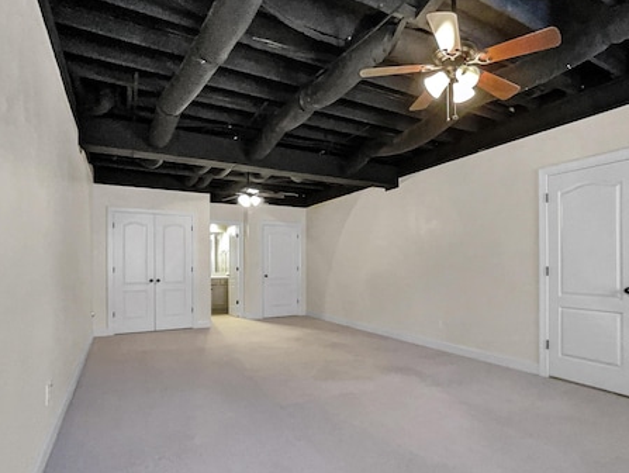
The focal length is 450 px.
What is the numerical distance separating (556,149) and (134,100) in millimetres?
4267

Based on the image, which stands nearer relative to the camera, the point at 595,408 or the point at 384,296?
the point at 595,408

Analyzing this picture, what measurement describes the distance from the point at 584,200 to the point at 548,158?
61cm

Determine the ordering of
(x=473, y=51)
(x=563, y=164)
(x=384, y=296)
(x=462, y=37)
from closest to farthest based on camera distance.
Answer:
(x=473, y=51), (x=462, y=37), (x=563, y=164), (x=384, y=296)

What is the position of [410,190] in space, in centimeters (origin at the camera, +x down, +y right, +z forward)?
(-68, 143, 657)

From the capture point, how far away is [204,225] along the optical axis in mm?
8380

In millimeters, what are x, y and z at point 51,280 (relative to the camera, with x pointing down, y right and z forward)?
(281, -1716, 3217)

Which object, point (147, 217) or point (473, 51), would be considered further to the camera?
point (147, 217)

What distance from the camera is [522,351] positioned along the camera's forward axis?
15.6 feet

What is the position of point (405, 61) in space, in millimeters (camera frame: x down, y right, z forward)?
(-1356, 713, 3382)

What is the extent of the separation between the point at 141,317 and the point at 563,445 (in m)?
6.64

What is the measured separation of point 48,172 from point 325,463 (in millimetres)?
2514

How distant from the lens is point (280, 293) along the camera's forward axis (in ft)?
31.1

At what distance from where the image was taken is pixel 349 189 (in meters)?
8.13

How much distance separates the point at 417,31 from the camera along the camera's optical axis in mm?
3179

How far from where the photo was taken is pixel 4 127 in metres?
2.01

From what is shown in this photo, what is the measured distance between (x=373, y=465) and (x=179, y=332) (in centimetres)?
560

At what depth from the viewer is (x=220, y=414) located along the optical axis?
12.1ft

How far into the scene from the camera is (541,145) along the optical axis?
4.57m

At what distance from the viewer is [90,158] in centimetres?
675

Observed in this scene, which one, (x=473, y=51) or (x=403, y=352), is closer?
(x=473, y=51)

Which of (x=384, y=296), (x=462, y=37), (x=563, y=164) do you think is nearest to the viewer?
(x=462, y=37)

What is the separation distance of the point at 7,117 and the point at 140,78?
2.20 m
